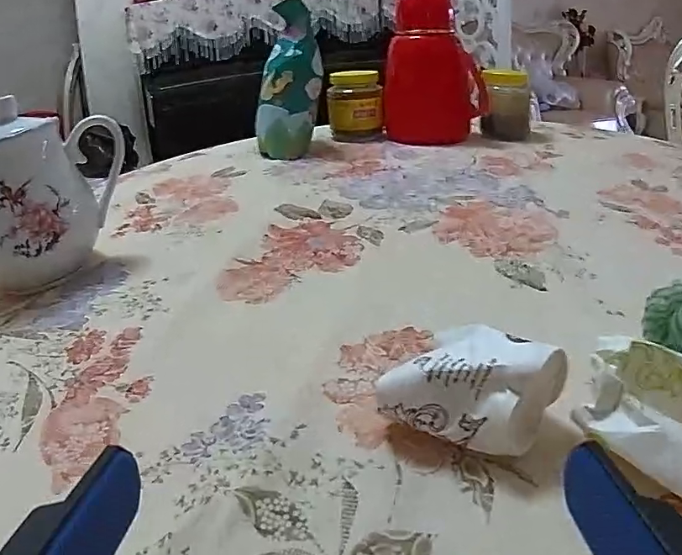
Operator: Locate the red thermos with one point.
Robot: (431,72)
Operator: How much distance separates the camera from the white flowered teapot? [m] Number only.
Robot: 0.359
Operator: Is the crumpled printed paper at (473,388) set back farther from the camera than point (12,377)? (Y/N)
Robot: N
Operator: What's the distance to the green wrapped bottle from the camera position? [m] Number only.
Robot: 0.692
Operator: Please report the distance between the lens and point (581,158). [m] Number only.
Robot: 0.681
